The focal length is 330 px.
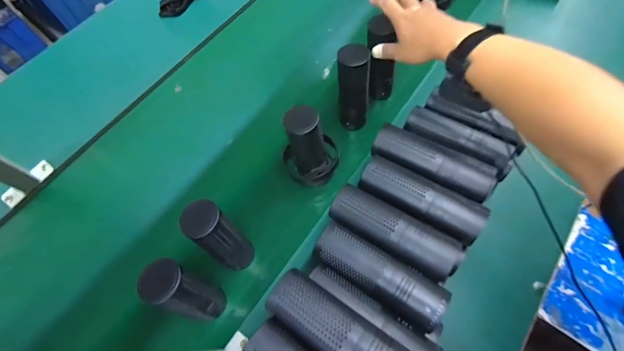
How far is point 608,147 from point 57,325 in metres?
0.85

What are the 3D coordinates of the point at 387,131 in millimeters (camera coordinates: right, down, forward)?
(112, -65, 483)

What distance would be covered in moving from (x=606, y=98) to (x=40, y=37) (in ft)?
8.58

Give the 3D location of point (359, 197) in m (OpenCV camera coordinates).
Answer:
(0.064, 0.029, 0.438)

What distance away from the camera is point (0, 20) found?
1.74 metres

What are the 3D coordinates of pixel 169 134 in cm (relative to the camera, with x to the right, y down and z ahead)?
(-34.2, -9.9, 78.4)

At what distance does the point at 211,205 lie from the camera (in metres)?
0.43

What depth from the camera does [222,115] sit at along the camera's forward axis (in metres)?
0.90

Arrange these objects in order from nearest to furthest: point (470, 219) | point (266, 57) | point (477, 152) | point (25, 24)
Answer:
1. point (470, 219)
2. point (477, 152)
3. point (266, 57)
4. point (25, 24)

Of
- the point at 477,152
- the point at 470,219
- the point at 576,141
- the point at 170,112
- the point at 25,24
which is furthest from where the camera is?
the point at 25,24

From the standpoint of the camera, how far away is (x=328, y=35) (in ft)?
3.38

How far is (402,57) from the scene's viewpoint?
19.19 inches

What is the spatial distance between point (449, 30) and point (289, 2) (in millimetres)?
670

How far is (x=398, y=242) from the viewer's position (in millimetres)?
401

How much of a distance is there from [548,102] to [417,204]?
0.585 feet

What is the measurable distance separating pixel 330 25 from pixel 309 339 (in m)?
0.94

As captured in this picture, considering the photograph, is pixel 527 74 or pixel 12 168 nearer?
pixel 527 74

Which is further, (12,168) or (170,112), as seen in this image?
(170,112)

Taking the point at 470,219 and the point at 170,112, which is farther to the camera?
the point at 170,112

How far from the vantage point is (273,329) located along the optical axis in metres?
0.33

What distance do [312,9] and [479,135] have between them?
703mm

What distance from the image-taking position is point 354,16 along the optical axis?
1024 mm

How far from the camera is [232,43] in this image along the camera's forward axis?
0.91 meters
